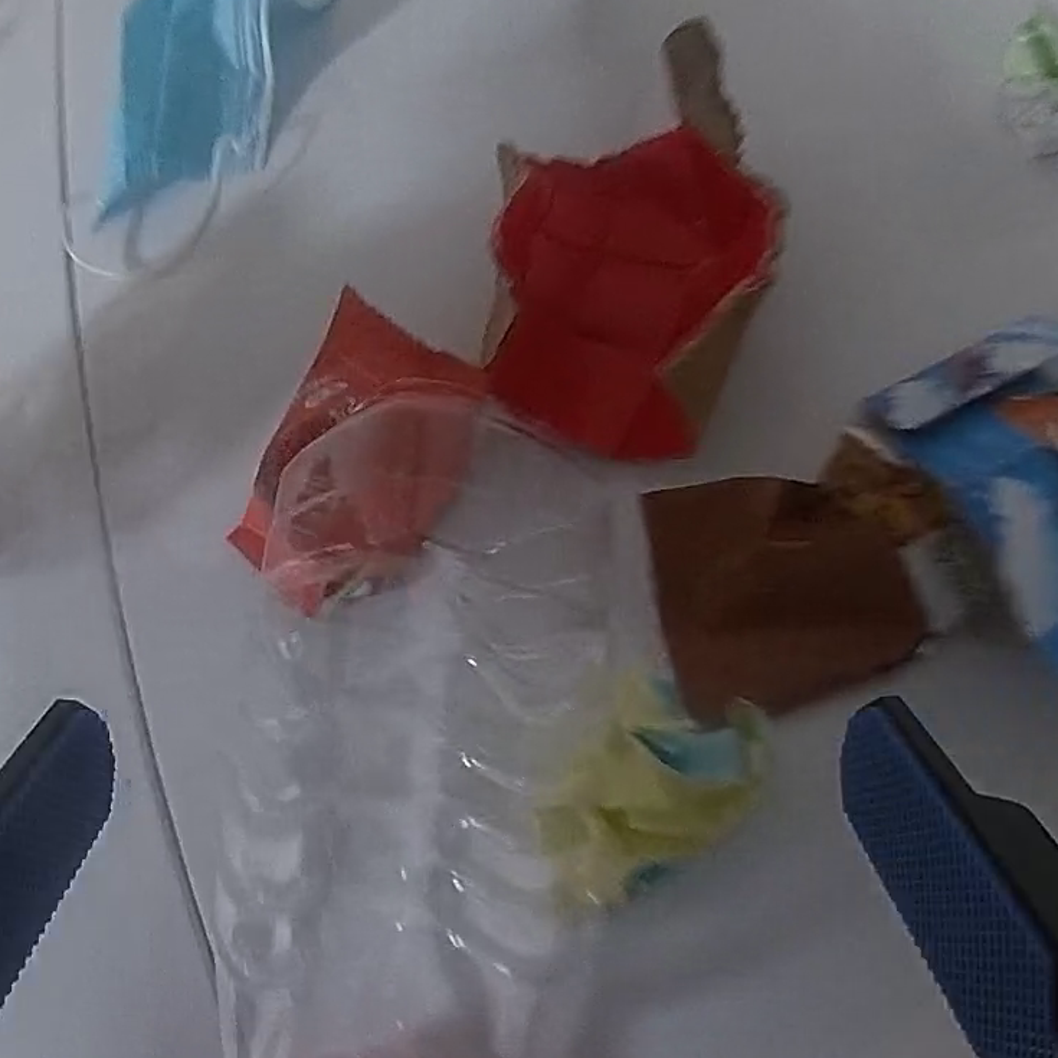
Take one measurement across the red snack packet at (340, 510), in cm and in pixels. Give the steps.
True size ≈ 6.9 cm
Endpoints: (295, 603), (422, 343)
Apparent size = √((422 - 295)² + (603 - 343)²) = 289 px
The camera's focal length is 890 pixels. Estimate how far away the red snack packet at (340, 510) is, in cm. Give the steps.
Depth = focal length · true size / apparent size = 890 · 6.9 / 289 = 21.2 cm
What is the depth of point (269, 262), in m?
0.267
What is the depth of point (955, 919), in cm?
7.4
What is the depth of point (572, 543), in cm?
19.5
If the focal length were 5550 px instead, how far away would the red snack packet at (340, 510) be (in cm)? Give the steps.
Depth = focal length · true size / apparent size = 5550 · 6.9 / 289 = 132.5 cm
